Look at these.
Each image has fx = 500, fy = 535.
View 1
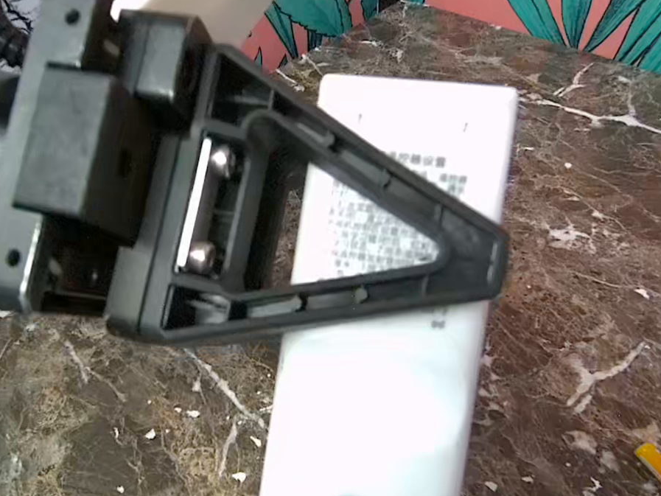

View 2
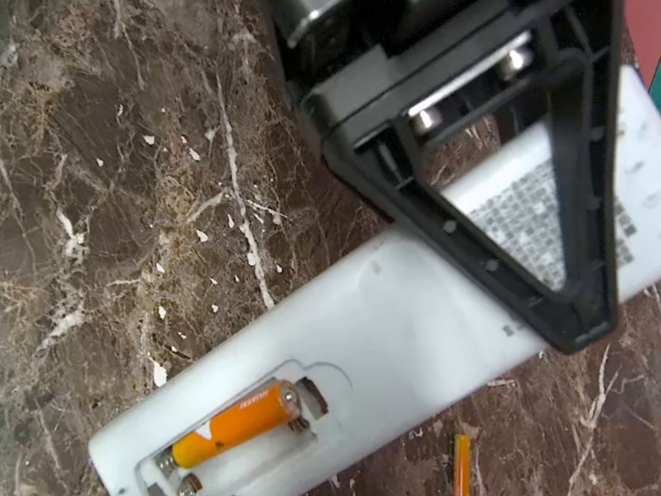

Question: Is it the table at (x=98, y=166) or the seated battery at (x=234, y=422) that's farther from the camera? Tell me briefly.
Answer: It would be the table.

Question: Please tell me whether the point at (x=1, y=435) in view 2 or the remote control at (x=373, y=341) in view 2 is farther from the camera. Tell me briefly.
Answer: The more distant is the point at (x=1, y=435) in view 2.

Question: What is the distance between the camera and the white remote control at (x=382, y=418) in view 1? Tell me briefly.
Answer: Around 0.120 meters.

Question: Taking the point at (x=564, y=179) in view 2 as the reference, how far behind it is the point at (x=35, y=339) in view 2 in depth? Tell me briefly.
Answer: 0.121 meters farther.

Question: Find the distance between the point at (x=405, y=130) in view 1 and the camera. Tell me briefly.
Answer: I'd say 0.128 meters.

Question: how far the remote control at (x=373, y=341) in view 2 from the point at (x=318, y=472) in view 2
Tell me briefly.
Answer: Estimated: 0.040 meters.

